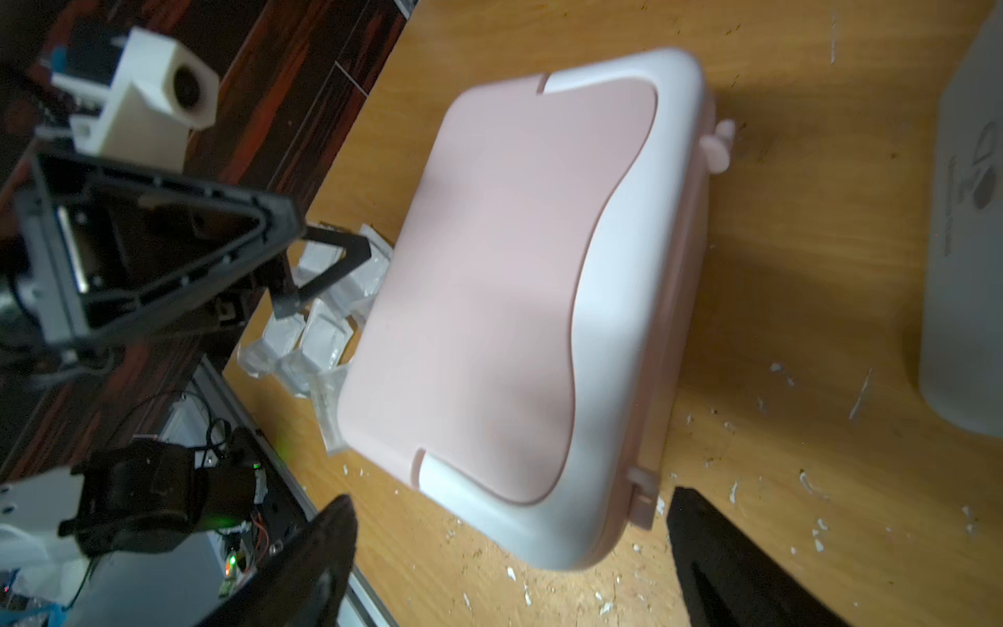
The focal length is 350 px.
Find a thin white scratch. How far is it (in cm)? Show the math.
Position in the image: (854, 410)
Edges: (851, 419), (872, 369)
Span in the image = sqrt((872 - 851)^2 + (419 - 369)^2) = 54 px
Actual span: about 3.1 cm
Depth = focal length * actual span / span in the image = 350 * 3.1 / 54 = 20.1 cm
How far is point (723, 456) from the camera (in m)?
0.228
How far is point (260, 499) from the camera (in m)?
0.413
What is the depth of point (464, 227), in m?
0.181
